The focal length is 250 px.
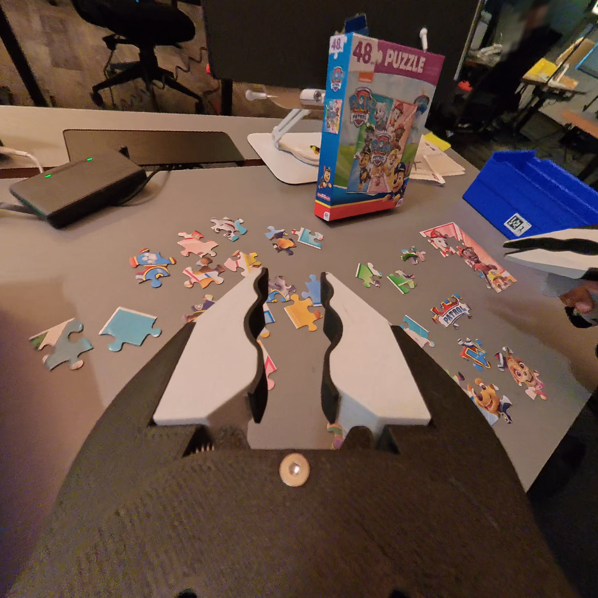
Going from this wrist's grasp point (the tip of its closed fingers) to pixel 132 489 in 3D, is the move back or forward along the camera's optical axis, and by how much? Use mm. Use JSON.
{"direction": "back", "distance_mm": 102}

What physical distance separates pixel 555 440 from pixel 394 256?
0.308m

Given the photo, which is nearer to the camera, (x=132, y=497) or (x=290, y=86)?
(x=132, y=497)

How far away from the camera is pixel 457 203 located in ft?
1.921

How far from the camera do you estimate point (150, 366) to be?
7.7 centimetres

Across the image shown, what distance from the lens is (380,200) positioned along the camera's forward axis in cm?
44.1

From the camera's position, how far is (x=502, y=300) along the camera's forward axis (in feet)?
1.405

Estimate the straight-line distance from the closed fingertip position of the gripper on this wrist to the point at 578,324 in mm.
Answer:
402

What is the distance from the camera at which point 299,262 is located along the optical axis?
0.357 meters

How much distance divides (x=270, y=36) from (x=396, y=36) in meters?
0.207

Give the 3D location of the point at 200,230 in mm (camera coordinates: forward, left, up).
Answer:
(343, 134, 94)

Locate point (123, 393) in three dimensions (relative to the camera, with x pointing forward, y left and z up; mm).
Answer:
(69, 48, -26)

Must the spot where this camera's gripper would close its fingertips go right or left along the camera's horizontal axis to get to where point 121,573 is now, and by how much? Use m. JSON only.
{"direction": "left", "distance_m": 0.027}

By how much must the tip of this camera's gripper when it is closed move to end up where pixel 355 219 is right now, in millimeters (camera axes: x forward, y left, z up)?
(296, -101, 128)

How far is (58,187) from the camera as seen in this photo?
0.948 ft

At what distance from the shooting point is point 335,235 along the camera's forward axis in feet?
1.349

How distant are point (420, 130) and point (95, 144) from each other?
0.509m

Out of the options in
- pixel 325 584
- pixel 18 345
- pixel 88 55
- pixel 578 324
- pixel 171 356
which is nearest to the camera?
pixel 325 584

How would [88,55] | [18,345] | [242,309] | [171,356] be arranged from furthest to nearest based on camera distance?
[88,55], [18,345], [242,309], [171,356]

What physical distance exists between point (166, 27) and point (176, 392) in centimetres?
218.6

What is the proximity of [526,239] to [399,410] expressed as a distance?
1.083ft

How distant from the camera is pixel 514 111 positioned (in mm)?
3763

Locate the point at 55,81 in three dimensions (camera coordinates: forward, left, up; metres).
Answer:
(1.634, 1.587, 1.419)

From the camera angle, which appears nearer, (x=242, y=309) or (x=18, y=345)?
(x=242, y=309)

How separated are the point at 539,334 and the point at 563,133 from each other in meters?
6.524

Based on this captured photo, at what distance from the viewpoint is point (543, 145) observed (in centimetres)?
383.1

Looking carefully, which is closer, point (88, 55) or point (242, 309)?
point (242, 309)
